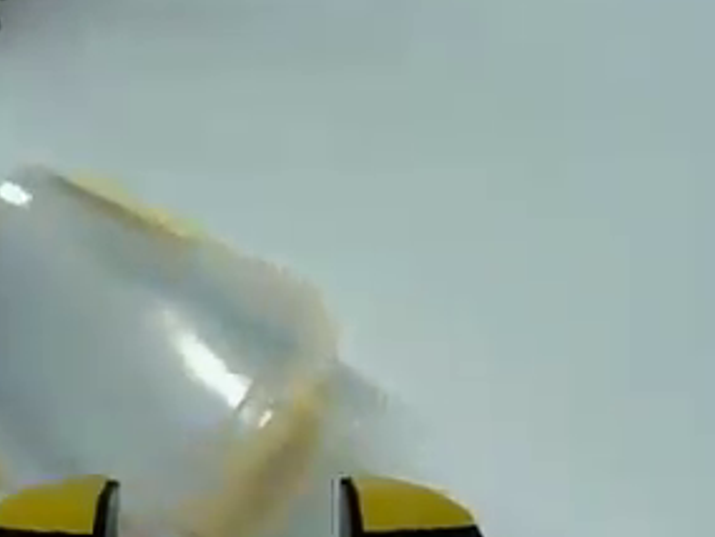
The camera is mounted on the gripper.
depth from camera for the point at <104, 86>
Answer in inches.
13.3 in
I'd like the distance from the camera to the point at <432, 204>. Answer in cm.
24.3 cm
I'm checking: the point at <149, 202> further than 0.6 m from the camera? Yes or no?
no
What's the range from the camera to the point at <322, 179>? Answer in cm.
25.9 cm
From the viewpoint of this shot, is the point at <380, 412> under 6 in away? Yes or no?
no
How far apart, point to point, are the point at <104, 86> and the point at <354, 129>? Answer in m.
0.200 m
